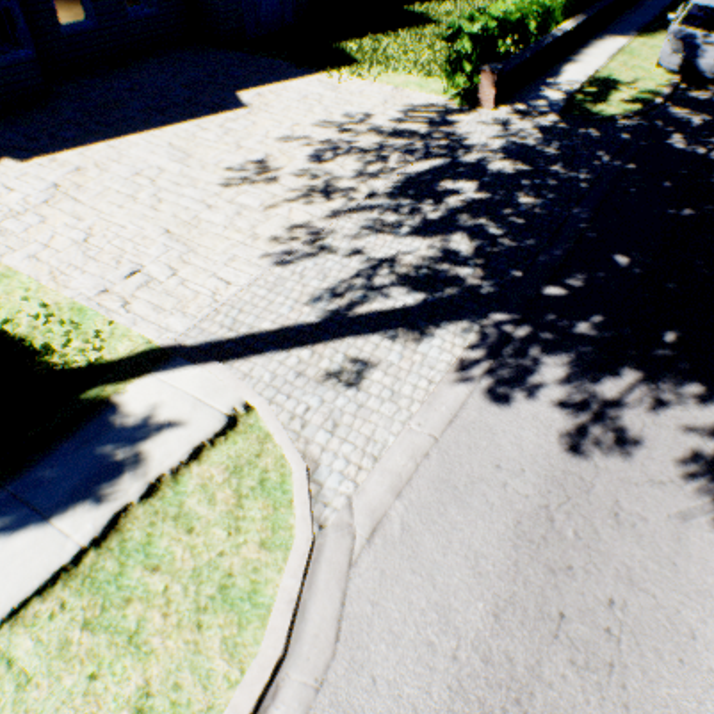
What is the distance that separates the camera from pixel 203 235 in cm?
900

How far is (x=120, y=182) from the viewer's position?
33.9 feet

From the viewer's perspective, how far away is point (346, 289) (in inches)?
309

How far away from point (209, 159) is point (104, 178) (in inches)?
74.9

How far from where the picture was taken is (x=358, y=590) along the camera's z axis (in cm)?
495

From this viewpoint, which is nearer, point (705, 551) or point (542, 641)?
point (542, 641)

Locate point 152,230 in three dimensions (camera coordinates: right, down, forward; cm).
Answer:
(-322, -204, 913)

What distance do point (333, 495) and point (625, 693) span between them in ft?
9.20

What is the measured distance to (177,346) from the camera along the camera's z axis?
7.05 m

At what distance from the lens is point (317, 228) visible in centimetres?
913

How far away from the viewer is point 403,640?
15.3 ft

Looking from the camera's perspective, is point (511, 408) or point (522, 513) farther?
point (511, 408)

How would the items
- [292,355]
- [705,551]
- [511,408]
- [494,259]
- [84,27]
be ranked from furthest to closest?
[84,27]
[494,259]
[292,355]
[511,408]
[705,551]

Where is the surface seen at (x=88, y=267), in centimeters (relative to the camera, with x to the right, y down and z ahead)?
(-384, -132, 841)

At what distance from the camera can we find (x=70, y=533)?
5325mm

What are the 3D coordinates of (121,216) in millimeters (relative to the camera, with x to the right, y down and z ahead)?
(-3826, -2344, 9466)

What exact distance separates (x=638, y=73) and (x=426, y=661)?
1616 cm

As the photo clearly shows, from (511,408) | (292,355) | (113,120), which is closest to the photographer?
(511,408)

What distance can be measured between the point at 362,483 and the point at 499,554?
1.42 metres

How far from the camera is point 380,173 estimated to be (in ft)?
34.6

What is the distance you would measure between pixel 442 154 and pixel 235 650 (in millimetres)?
9495

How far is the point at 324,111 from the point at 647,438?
406 inches

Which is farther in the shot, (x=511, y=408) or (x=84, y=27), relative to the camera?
(x=84, y=27)
